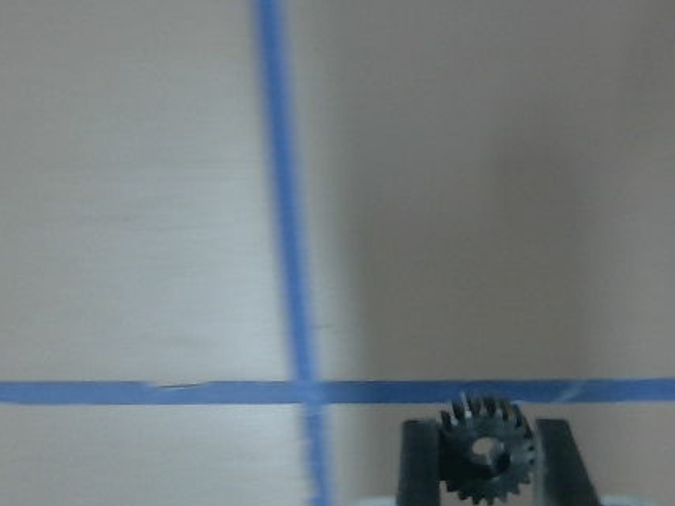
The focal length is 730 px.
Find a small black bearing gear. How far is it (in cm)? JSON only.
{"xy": [489, 451], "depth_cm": 14.8}
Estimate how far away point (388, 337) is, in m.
0.29
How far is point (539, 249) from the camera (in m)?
0.28
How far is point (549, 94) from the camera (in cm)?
26.9
